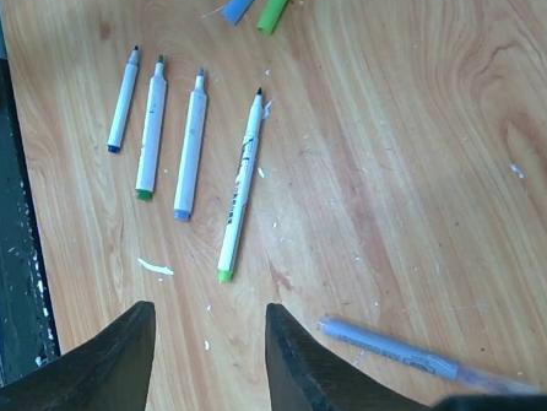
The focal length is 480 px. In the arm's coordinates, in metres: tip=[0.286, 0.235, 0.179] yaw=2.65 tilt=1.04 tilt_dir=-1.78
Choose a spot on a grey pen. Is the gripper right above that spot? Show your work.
Grey pen: pixel (337, 329)
Going straight down, the gripper lands at: (330, 310)
Offset right in the image: about 0.006 m
Offset up in the image: about -0.011 m
Image right, in the arm's axes = (cos(yaw), sin(yaw)) = (cos(2.65), sin(2.65)) = (-0.882, 0.472)
Image up, in the arm's axes = (-sin(yaw), cos(yaw)) = (-0.472, -0.882)
Move = offset right * image right + offset up * image up = 0.006 * (-0.882, 0.472) + (-0.011) * (-0.472, -0.882) = (0.000, 0.013) m
New position = tip + move = (0.286, 0.235) + (0.000, 0.013) = (0.286, 0.248) m
Length of the move = sqrt(0.000^2 + 0.013^2) = 0.013 m
Lined up (within 0.02 m)? 0.013 < 0.02, so yes
